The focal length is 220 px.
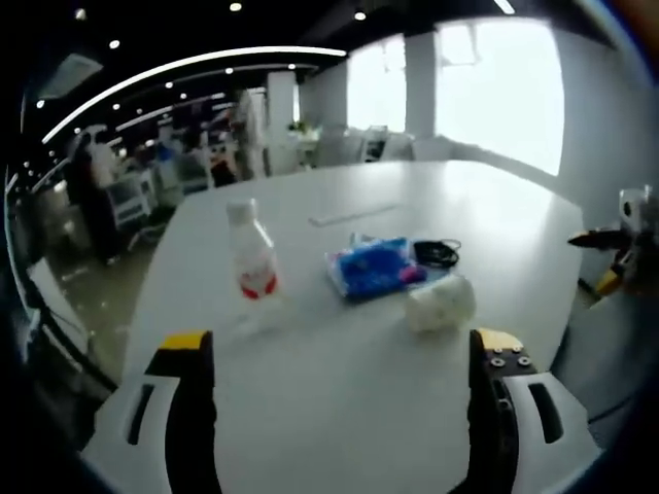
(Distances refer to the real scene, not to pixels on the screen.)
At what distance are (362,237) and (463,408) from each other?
35.5cm

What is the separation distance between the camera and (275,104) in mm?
4381

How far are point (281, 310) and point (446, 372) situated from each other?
0.247 metres

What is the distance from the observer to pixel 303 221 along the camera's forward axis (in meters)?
0.570

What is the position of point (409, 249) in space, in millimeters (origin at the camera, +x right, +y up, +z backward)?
(121, -12, -362)

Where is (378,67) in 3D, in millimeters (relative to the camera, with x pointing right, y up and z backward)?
(683, 2996, -2828)

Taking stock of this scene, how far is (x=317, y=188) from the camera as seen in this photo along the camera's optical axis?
2.661 feet

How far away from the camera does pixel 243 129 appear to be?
6.777 feet

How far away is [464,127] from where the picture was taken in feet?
6.755

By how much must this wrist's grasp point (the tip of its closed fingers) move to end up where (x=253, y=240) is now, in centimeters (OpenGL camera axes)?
(-8.8, 5.3, -9.7)

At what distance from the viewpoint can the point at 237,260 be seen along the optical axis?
8.65 inches

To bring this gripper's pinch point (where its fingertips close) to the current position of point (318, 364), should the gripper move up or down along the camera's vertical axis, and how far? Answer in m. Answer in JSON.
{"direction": "down", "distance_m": 0.097}

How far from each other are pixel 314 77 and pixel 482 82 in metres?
4.389

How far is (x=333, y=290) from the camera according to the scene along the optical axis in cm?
35.0

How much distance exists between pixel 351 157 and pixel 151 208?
8.281ft

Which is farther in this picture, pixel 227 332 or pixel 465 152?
pixel 465 152

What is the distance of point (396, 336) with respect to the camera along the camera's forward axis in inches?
10.59

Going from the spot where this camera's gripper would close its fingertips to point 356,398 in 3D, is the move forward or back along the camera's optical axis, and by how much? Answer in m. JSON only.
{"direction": "forward", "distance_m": 0.071}

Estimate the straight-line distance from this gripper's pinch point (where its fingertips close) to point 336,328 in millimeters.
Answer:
174

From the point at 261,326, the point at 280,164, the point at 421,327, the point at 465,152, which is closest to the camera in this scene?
the point at 421,327

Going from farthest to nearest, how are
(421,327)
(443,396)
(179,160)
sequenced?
1. (179,160)
2. (421,327)
3. (443,396)

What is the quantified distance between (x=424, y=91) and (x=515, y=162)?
153.1 centimetres

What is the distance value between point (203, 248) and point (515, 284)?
2.292 ft

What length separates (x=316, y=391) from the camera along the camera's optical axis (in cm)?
20.4

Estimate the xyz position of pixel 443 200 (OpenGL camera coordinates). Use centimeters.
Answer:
(37.9, 15.2, -71.9)

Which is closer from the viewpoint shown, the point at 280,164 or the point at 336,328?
the point at 336,328
